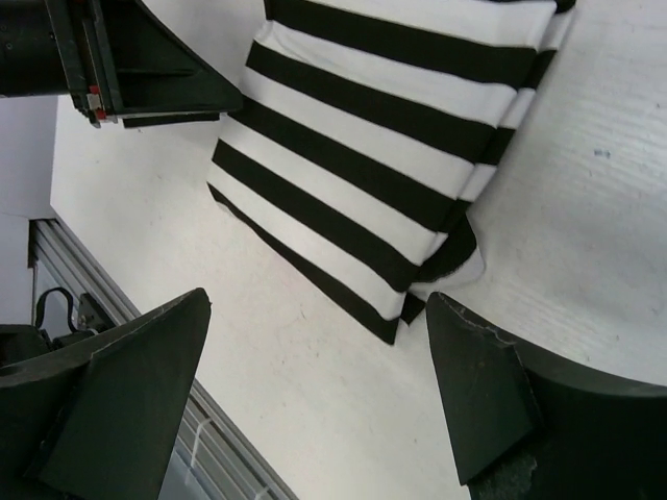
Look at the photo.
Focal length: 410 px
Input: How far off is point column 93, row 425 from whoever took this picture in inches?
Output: 3.1 inches.
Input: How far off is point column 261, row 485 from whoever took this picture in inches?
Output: 15.3 inches.
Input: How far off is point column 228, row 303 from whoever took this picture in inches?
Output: 15.4 inches.
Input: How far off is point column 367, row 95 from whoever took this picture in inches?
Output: 10.3 inches.
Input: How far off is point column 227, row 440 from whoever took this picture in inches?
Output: 16.4 inches.
